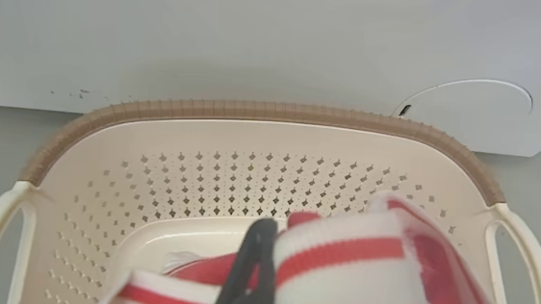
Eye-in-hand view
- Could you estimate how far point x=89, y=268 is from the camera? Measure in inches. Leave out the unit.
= 14.2
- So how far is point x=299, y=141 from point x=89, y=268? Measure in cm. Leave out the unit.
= 18.6
